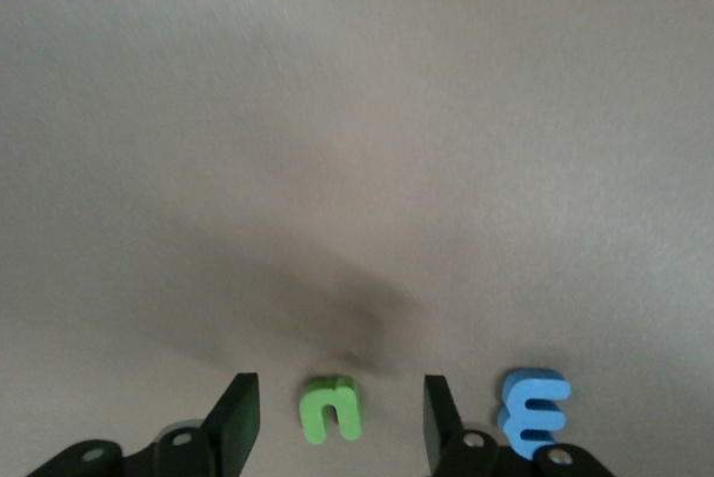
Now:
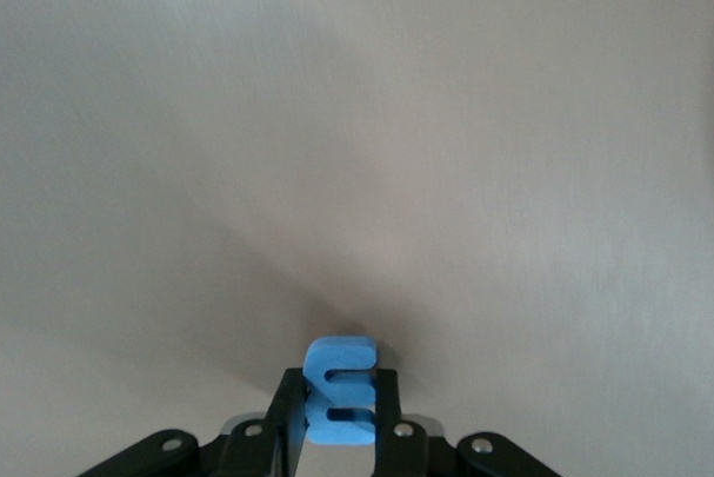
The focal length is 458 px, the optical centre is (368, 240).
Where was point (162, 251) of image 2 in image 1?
[350, 205]
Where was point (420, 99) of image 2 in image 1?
[593, 29]
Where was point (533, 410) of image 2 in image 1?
[707, 317]
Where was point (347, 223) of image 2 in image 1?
[527, 158]
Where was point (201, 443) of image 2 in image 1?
on the gripper
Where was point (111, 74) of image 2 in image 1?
[292, 39]
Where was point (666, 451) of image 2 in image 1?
out of view
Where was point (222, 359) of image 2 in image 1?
[412, 302]
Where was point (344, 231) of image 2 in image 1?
[524, 166]
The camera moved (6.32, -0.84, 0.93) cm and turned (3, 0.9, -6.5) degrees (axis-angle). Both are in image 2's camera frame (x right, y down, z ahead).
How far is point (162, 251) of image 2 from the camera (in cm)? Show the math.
Match in image 1: (350, 205)
Lens distortion: small
With the camera's turn undone = (350, 205) rotated by (-3, -0.9, 6.5) degrees = (346, 227)
Parallax in x = 346 - 162 = 184 px
Pixels from centre = 346 - 368 = -22 px
Depth = (focal length * move right - pixels from centre * move ahead) / parallax = (458 * 6.32 - (-22) * 0.93) / 184 = (2894.56 - (-20.46)) / 184 = 2915.02 / 184 = 15.8 cm
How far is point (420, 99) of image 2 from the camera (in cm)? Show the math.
Match in image 1: (593, 29)
Lens distortion: small
With the camera's turn undone = (593, 29) rotated by (-3, -0.9, 6.5) degrees = (600, 84)
Parallax in x = 600 - 420 = 180 px
Pixels from centre = 600 - 368 = 232 px
Depth = (focal length * move right - pixels from centre * move ahead) / parallax = (458 * 6.32 - 232 * 0.93) / 180 = (2894.56 - 215.76) / 180 = 2678.8 / 180 = 14.9 cm
